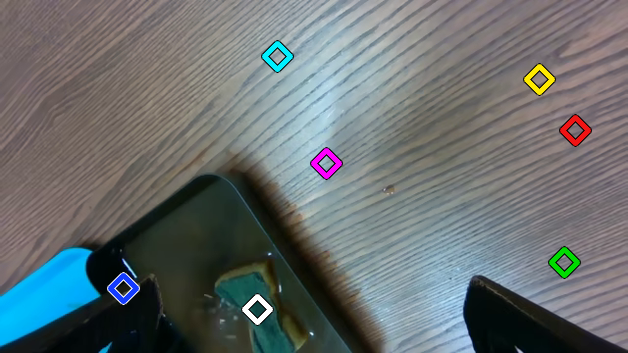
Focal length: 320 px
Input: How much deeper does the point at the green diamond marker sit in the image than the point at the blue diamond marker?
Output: The additional distance from the camera to the point at the green diamond marker, beyond the point at the blue diamond marker, is 0.176 m.
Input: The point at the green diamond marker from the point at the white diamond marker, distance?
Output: The point at the green diamond marker and the point at the white diamond marker are 0.261 m apart.
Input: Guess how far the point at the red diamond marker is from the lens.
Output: The range from the camera to the point at the red diamond marker is 0.233 m.
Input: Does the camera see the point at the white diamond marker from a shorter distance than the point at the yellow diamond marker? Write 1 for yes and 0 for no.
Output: 0
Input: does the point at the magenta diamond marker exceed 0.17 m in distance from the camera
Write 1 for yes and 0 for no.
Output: 1
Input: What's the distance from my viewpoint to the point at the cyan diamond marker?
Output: The range from the camera to the point at the cyan diamond marker is 0.262 m.
